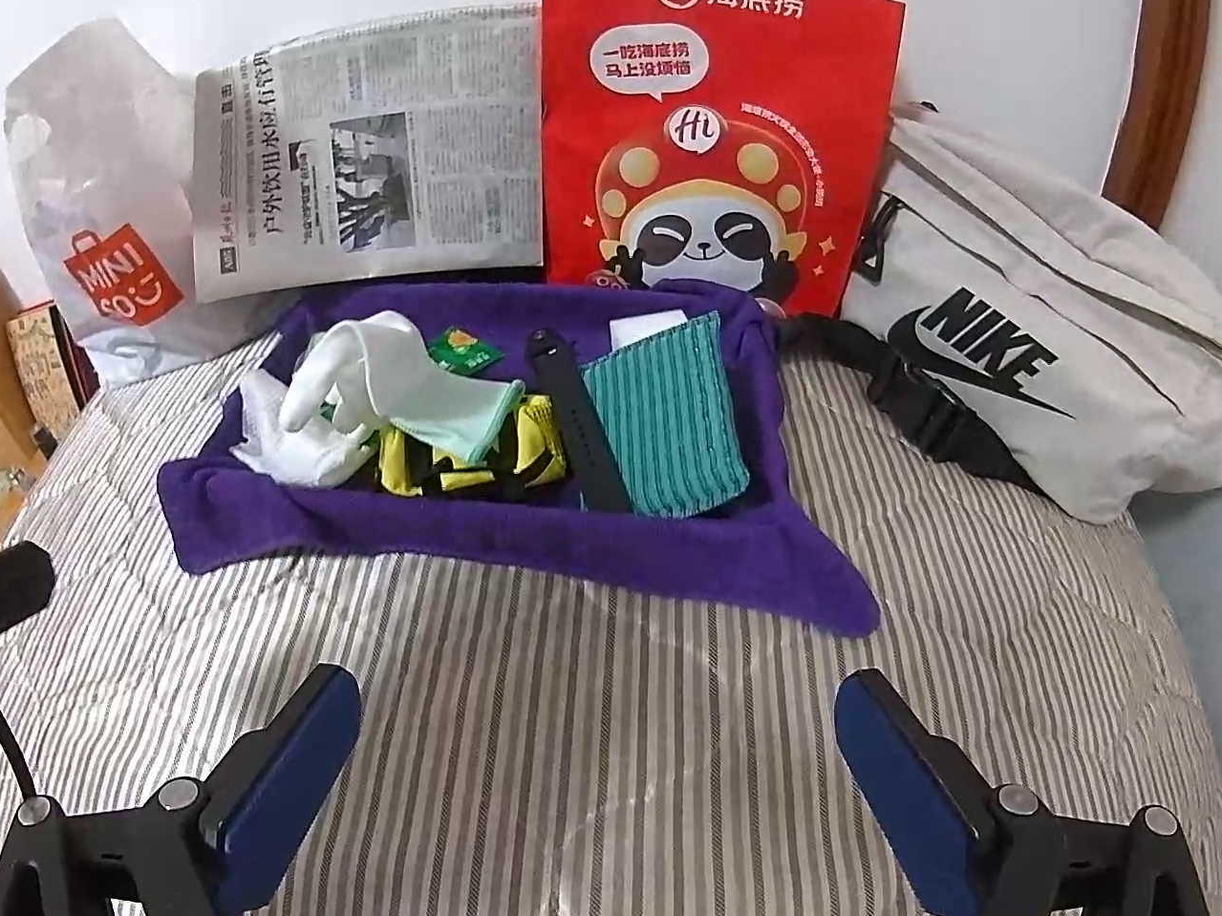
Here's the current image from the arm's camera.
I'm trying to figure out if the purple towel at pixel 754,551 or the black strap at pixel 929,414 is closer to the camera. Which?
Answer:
the purple towel
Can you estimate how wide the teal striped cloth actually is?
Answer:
about 6.5 cm
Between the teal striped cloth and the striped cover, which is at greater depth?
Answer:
the teal striped cloth
